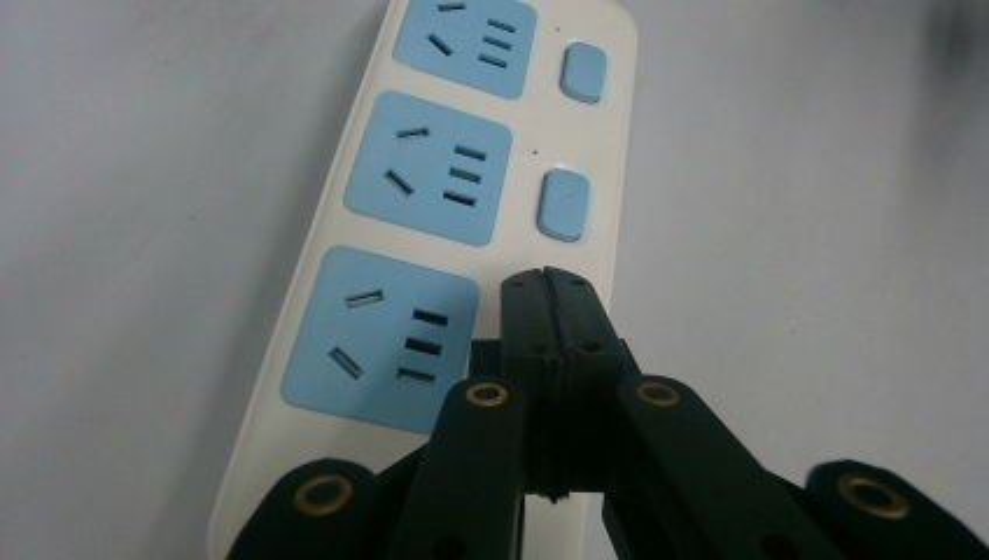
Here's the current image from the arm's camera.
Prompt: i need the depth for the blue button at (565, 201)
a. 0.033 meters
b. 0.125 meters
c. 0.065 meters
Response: b. 0.125 meters

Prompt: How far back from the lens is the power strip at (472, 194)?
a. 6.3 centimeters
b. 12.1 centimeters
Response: b. 12.1 centimeters

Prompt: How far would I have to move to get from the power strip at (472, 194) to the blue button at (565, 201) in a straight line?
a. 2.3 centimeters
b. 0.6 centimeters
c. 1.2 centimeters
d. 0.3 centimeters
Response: a. 2.3 centimeters

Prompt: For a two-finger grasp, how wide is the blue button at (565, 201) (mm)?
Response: 11 millimeters

